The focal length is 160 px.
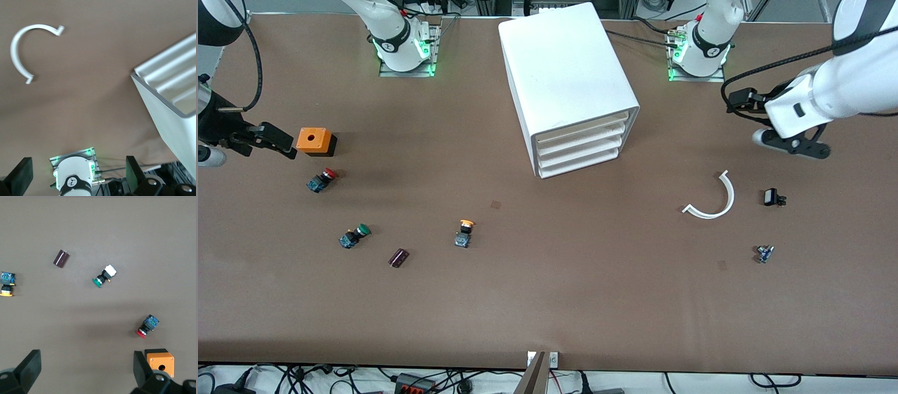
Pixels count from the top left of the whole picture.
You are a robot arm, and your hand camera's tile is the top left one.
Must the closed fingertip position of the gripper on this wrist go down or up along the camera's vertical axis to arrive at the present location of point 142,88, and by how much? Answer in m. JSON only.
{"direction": "up", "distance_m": 0.093}

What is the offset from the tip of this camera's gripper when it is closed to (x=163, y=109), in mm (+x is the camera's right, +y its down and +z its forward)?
(180, -36, 232)

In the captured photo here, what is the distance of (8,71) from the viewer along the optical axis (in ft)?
1.522

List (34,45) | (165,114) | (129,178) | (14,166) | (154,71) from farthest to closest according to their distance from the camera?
(14,166), (154,71), (34,45), (165,114), (129,178)

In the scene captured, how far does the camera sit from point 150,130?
68.9 centimetres

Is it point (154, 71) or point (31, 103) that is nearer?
point (154, 71)

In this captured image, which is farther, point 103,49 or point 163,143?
point 163,143

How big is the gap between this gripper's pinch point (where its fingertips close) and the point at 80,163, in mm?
545

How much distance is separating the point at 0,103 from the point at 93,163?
452 millimetres

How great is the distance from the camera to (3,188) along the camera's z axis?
9.7 cm

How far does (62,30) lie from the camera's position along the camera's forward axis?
0.445 metres

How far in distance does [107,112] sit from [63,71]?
22.5 cm

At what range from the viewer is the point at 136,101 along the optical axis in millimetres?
606

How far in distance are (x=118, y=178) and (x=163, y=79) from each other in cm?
56.3

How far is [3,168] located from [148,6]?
0.791 m

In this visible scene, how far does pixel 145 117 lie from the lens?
25.58 inches

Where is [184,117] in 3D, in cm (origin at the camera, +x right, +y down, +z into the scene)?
(16.3, 3.7, 30.5)

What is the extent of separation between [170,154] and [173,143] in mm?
339

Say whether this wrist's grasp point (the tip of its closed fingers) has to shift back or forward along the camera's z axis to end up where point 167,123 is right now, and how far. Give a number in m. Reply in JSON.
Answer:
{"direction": "forward", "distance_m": 0.270}

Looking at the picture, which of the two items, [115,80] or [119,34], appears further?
[115,80]

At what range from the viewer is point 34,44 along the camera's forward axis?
44.5cm

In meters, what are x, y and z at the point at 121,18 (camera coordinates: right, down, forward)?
(0.067, -0.231, 0.464)

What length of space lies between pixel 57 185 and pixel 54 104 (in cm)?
33.6

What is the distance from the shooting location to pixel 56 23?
17.07 inches

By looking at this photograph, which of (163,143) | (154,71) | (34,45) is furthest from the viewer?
(163,143)

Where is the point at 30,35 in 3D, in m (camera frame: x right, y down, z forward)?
(-0.188, -0.176, 0.434)

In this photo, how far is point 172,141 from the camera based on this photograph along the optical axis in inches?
19.83
